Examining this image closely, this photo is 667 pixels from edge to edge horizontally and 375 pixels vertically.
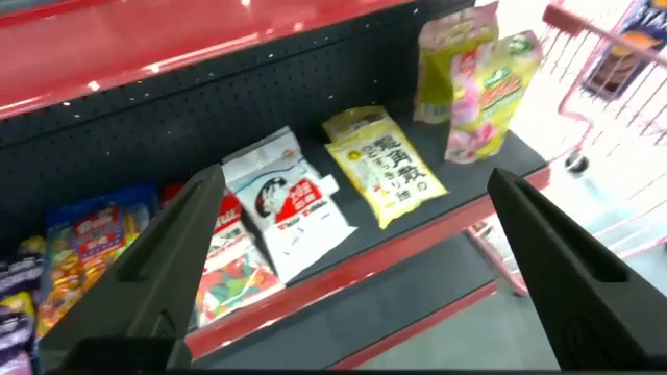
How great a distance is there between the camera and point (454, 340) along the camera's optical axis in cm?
90.6

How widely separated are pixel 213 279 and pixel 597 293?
19.23 inches

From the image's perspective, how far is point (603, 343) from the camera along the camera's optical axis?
74 millimetres

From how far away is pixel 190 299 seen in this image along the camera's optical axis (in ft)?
0.318

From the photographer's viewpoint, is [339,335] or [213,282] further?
[339,335]

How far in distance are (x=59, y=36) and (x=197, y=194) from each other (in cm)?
12.5

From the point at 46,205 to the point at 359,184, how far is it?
0.514 m

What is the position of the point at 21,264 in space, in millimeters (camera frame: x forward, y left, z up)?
(537, 482, -105)

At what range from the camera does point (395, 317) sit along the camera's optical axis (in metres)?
0.857

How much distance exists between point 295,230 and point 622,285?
466 mm

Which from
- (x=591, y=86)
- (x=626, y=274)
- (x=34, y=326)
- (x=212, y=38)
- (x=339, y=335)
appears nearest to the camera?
(x=626, y=274)

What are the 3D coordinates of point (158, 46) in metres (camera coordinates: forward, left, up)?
(0.176, 0.089, 0.077)

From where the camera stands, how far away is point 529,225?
0.102m

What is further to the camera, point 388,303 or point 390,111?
point 388,303

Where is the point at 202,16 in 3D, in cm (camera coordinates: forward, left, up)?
(17.8, 6.7, 9.4)

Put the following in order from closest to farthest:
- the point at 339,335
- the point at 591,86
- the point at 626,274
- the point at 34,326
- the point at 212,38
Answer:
the point at 626,274 → the point at 212,38 → the point at 34,326 → the point at 591,86 → the point at 339,335

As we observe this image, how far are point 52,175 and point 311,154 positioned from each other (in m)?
0.412

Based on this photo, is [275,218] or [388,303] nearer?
[275,218]

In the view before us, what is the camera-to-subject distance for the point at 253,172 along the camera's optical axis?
0.570 m

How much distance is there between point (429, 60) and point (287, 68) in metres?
0.242

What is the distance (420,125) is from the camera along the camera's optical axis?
68.1 centimetres

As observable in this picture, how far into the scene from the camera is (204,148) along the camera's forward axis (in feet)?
2.042

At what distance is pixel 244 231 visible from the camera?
51.2cm
